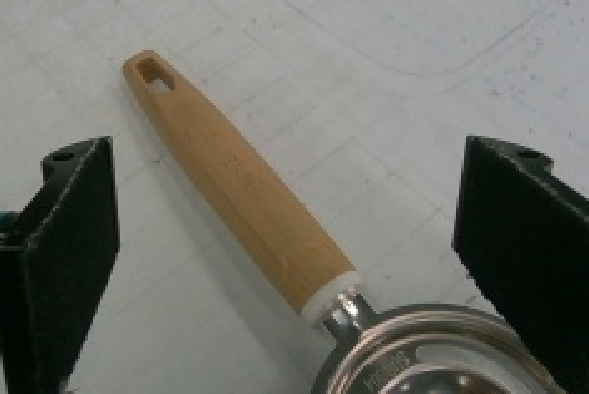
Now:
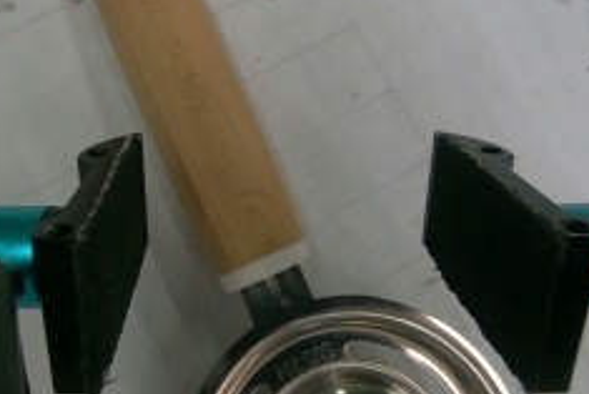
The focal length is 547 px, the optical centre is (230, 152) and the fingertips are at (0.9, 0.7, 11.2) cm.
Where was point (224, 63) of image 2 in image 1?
[269, 166]
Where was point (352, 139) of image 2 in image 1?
[374, 210]
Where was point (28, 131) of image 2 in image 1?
[134, 252]
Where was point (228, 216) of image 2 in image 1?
[297, 259]
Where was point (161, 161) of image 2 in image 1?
[239, 241]
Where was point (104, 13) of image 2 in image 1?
[179, 158]
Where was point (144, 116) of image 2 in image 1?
[219, 214]
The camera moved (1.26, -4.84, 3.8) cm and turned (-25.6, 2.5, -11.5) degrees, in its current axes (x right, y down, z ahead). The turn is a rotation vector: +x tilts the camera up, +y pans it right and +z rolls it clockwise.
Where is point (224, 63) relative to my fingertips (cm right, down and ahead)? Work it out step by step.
In image 1: (269, 166)
Lens distortion: small
Corrected for the turn = (269, 166) rotated by (25.6, -2.5, 11.5) degrees = (270, -85)
Parallax in y = -85 - 63 = -148 px
Pixels from centre = -85 - 152 = -237 px
Depth = (focal length * move down - pixels from centre * move ahead) / parallax = (547 * (-4.84) - (-237) * 3.8) / (-148) = (-2647.48 - (-900.6)) / (-148) = -1746.88 / (-148) = 11.8 cm
Right of the camera = (x - centre x) * depth / focal length = (224 - 230) * 11.8 / 547 = -0.1 cm
Down from the camera = (y - centre y) * depth / focal length = (63 - 152) * 11.8 / 547 = -1.9 cm
From the fingertips = (right, down, depth) - fingertips = (-0.1, -1.9, 11.8) - (0.9, 0.7, 11.2) = (-1.0, -2.6, 0.6) cm
Between the fingers? no
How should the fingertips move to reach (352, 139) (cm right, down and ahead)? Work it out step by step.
In image 1: (374, 210)
Lens distortion: small
Corrected for the turn = (374, 210) rotated by (25.6, -2.5, 11.5) degrees = (365, -13)
Parallax in y = -13 - 139 = -152 px
Pixels from centre = -13 - 152 = -165 px
Depth = (focal length * move down - pixels from centre * move ahead) / parallax = (547 * (-4.84) - (-165) * 3.8) / (-152) = (-2647.48 - (-627)) / (-152) = -2020.48 / (-152) = 13.3 cm
Right of the camera = (x - centre x) * depth / focal length = (352 - 230) * 13.3 / 547 = 3.0 cm
Down from the camera = (y - centre y) * depth / focal length = (139 - 152) * 13.3 / 547 = -0.3 cm
From the fingertips = (right, down, depth) - fingertips = (3.0, -0.3, 13.3) - (0.9, 0.7, 11.2) = (2.1, -1.0, 2.1) cm
Between the fingers? no
